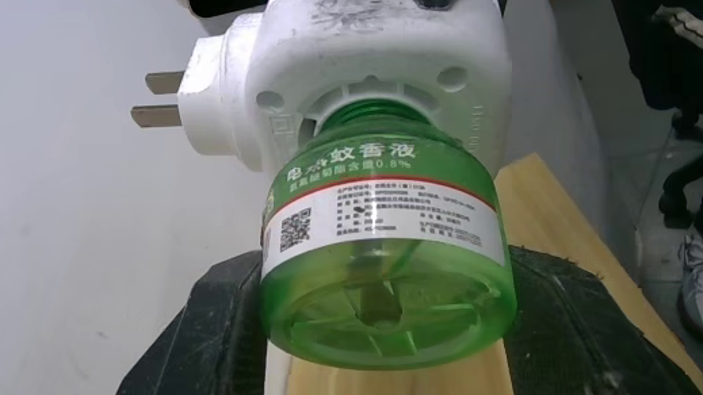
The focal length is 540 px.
Before the grasp: does the green translucent liquid bottle fit within a 8.1 cm grip aperture?
yes
Camera distance of the green translucent liquid bottle? No need to be exact. Use a full sentence.
The scene depth at the green translucent liquid bottle is 7 cm.
